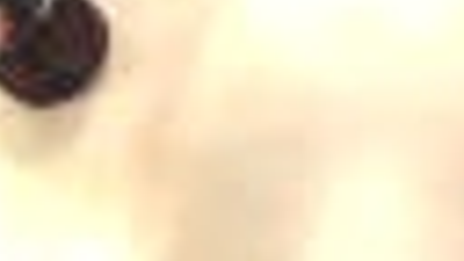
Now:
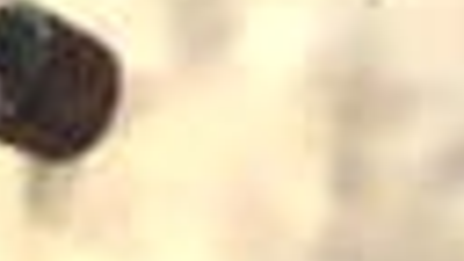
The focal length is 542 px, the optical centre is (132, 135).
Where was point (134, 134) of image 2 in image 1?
[112, 97]
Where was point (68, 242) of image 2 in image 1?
[31, 186]
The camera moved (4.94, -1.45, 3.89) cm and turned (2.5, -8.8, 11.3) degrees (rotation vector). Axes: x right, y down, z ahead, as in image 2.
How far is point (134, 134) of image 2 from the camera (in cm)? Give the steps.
Same point in image 1: (112, 97)
Lens distortion: small
With the camera's turn undone = (112, 97) rotated by (-2.5, 8.8, -11.3) degrees = (190, 117)
Disparity in x = 190 - 134 = 56 px
Pixels from centre = 190 - 132 = 58 px
Depth = (focal length · move right - pixels from centre · move ahead) / disparity = (542 · 4.94 - 58 · 3.89) / 56 = (2677.48 - 225.62) / 56 = 2451.86 / 56 = 43.8 cm
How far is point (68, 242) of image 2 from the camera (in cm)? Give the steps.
Same point in image 1: (31, 186)
Lens distortion: small
With the camera's turn undone = (31, 186) rotated by (-2.5, 8.8, -11.3) degrees = (129, 219)
Disparity in x = 129 - 68 = 61 px
Pixels from centre = 129 - 132 = -3 px
Depth = (focal length · move right - pixels from centre · move ahead) / disparity = (542 · 4.94 - (-3) · 3.89) / 61 = (2677.48 - (-11.67)) / 61 = 2689.15 / 61 = 44.1 cm
